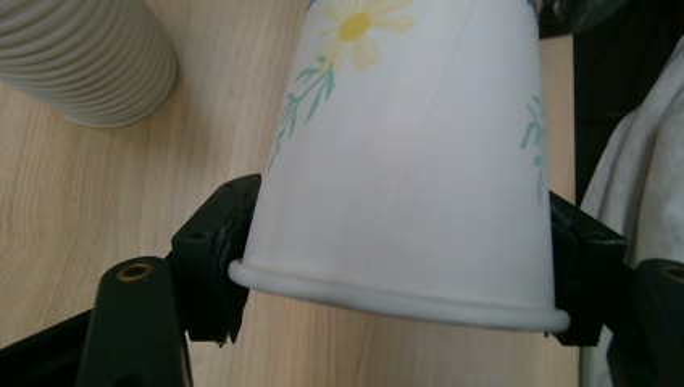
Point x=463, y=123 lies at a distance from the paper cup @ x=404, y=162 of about 1.3 cm.
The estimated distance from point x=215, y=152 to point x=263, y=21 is 8.5 cm.
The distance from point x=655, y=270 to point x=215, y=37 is 22.0 cm.
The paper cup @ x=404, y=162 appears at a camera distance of 6.3 cm.
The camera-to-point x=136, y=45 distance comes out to 15.8 cm.
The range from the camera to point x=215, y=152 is 19.3 cm.
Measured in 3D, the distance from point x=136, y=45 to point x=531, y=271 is 17.9 cm.
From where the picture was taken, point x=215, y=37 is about 20.5 cm away.
